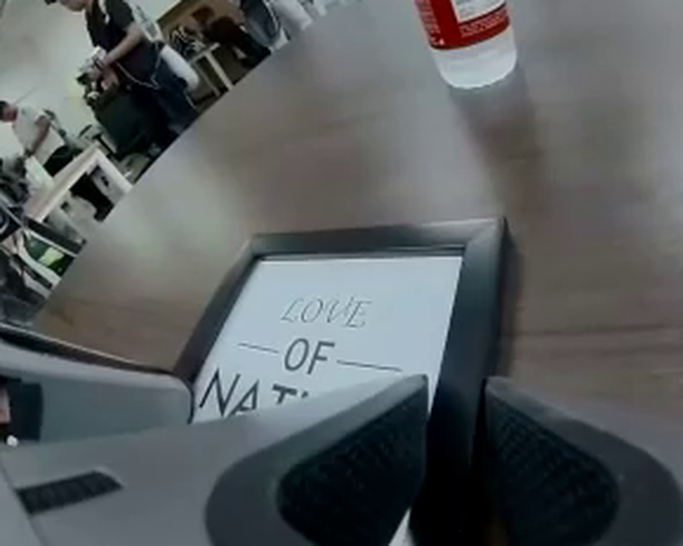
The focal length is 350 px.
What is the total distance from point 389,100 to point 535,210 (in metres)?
0.20

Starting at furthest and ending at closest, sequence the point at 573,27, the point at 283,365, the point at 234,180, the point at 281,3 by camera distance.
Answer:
1. the point at 281,3
2. the point at 234,180
3. the point at 573,27
4. the point at 283,365

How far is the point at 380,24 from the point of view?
0.50 metres

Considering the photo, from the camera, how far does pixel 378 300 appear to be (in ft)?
0.49

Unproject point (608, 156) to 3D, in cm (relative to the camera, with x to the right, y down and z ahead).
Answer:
(12.7, -5.5, 13.2)

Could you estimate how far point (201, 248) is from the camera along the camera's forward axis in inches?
11.39

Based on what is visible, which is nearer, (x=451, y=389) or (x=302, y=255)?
(x=451, y=389)

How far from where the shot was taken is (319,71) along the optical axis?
0.46 meters

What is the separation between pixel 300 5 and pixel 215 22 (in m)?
1.24

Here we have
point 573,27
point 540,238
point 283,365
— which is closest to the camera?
point 540,238

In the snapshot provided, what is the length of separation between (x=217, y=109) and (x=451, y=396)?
2.127 feet

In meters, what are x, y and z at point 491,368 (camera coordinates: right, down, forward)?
(0.050, 0.035, 0.118)

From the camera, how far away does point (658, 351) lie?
0.08 meters

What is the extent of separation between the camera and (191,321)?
23.6cm

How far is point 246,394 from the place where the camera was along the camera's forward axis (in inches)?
6.46

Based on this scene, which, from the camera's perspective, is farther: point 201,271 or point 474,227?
point 201,271

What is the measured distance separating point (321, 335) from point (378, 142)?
0.16 metres

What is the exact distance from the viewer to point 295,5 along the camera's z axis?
8.790 ft

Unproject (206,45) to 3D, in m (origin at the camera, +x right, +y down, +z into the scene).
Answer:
(-1.787, -2.587, 3.860)

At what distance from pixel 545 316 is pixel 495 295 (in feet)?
0.07

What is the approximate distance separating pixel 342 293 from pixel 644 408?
12.2 centimetres

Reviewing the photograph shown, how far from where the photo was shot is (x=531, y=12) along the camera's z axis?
27.8cm
